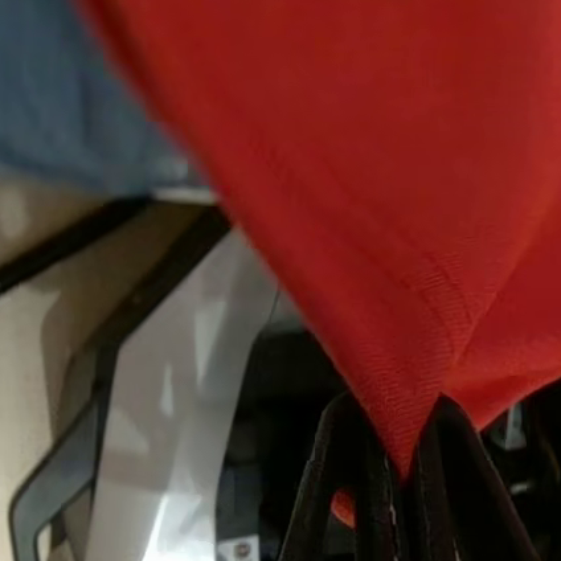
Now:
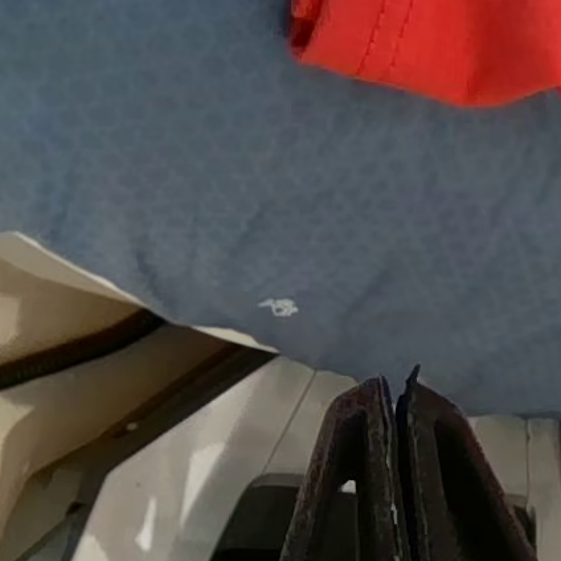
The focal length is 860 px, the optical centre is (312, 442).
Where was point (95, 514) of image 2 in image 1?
[116, 389]
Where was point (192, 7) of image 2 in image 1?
out of view
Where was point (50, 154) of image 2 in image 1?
out of view
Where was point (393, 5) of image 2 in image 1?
out of view
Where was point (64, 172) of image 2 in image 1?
out of view
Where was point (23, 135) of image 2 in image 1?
out of view
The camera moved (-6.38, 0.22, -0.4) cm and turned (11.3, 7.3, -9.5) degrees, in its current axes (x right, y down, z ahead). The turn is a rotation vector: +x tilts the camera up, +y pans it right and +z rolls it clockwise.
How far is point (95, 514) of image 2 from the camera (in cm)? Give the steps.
In image 1: (116, 389)
Lens distortion: small
Corrected for the turn = (116, 389) rotated by (-11.3, -7.3, 9.5) degrees = (-6, 518)
Shift in x = -6 - 95 = -101 px
Pixels from centre = -6 - 312 = -318 px
Depth = (focal length · move right - pixels from centre · move ahead) / shift = (860 · (-6.38) - (-318) · (-0.4)) / (-101) = (-5486.8 - 127.2) / (-101) = -5614 / (-101) = 55.6 cm
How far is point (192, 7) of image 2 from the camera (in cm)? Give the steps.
In image 1: out of view, so can't triangulate
Depth ≈ 19.0 cm
